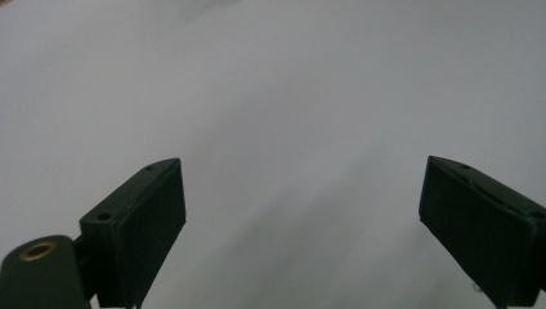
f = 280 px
**Question:** Estimate the camera's range to point (40, 188). Report lengths in inches.
**Answer:** Around 6.6 in

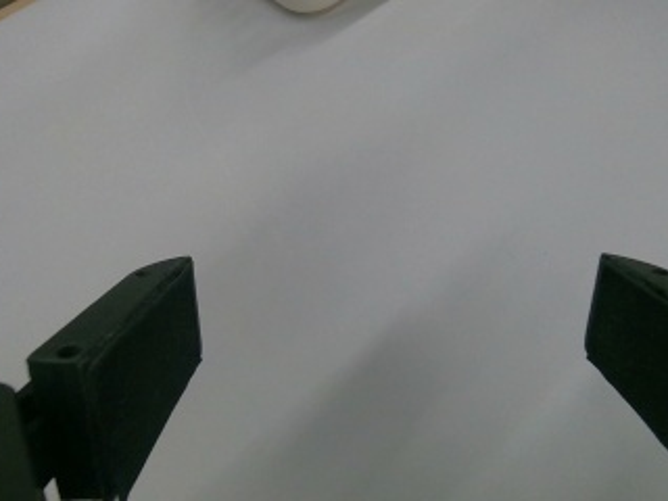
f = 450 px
**Question:** Estimate the camera's range to point (282, 362). Report lengths in inches.
**Answer:** Around 6.2 in

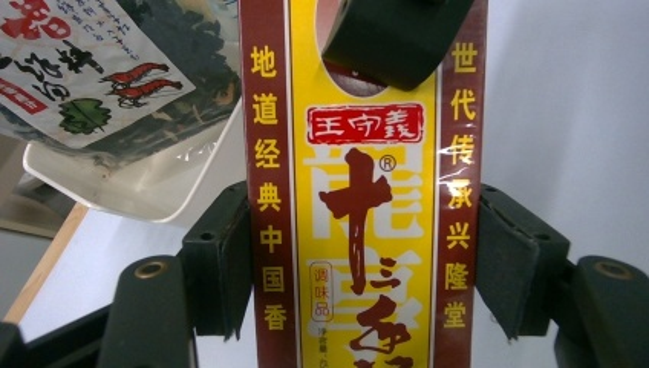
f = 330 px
**Question:** Estimate the camera's range to point (365, 252). Report lengths in inches.
**Answer:** Around 3.0 in

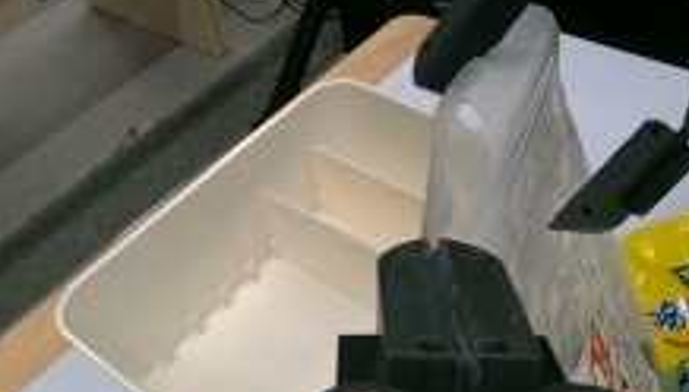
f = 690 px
**Question:** Estimate the camera's range to point (368, 200). Report lengths in inches.
**Answer:** Around 17.6 in

